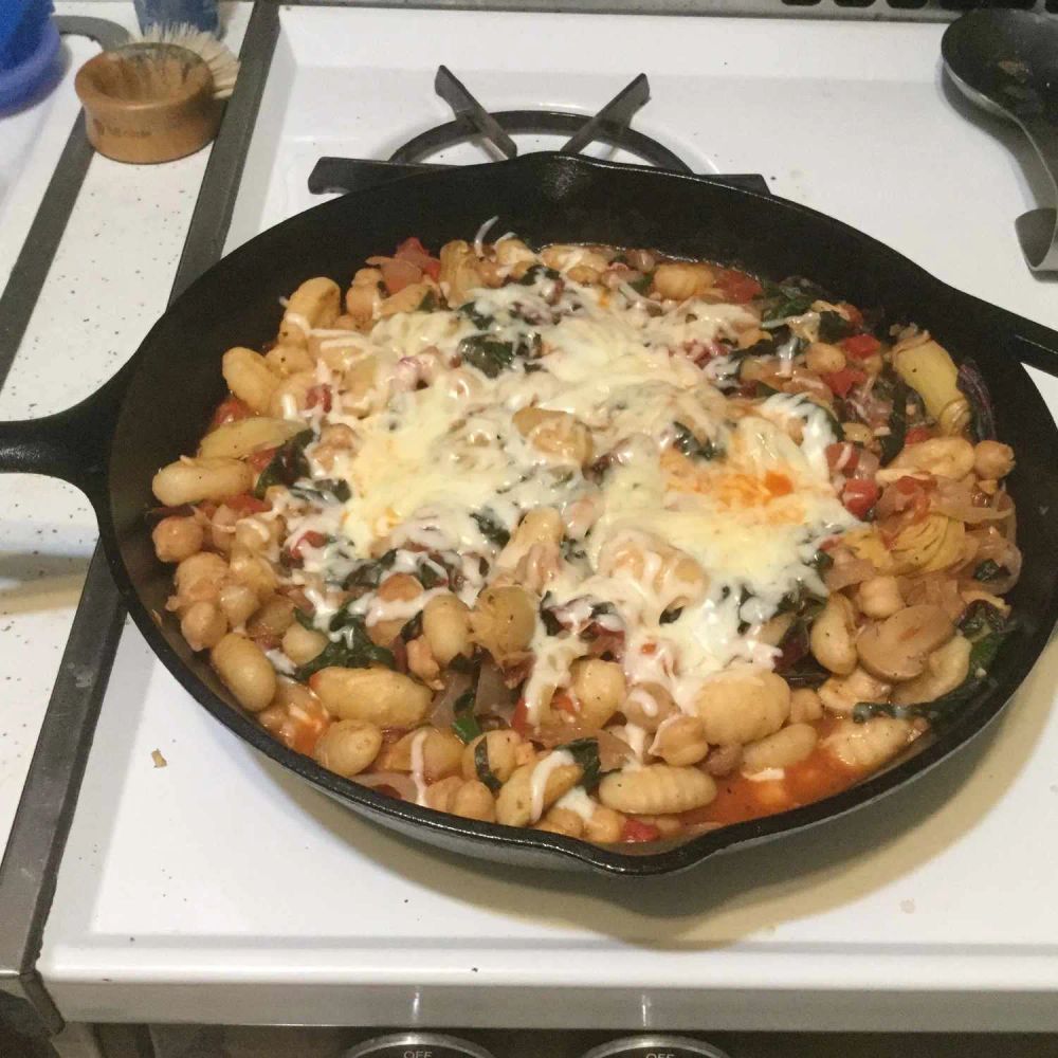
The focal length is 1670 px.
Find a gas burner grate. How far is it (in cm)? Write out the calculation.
Position in the image: (503, 142)
Endpoints: (315, 164), (760, 177)
Size in pixels = √((760 - 315)² + (177 - 164)²) = 445 px
True size ≈ 18.1 cm
Depth = focal length · true size / size in pixels = 1670 · 18.1 / 445 = 67.9 cm
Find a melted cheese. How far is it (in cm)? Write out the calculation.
Position in the image: (614, 511)
Endpoints: (339, 393), (817, 545)
Size in pixels = √((817 - 339)² + (545 - 393)²) = 502 px
True size ≈ 16.7 cm
Depth = focal length · true size / size in pixels = 1670 · 16.7 / 502 = 55.6 cm
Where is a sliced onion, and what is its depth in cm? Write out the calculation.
Position in the image: (969, 512)
Endpoints: (930, 508), (1008, 516)
Size in pixels = √((1008 - 930)² + (516 - 508)²) = 78 px
True size ≈ 2.6 cm
Depth = focal length · true size / size in pixels = 1670 · 2.6 / 78 = 55.7 cm
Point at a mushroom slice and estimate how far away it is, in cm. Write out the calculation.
Position in the image: (904, 642)
Endpoints: (862, 664), (947, 617)
Size in pixels = √((947 - 862)² + (664 - 617)²) = 97 px
True size ≈ 3.0 cm
Depth = focal length · true size / size in pixels = 1670 · 3.0 / 97 = 51.6 cm
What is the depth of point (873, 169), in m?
0.69
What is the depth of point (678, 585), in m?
0.52
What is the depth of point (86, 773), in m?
0.50
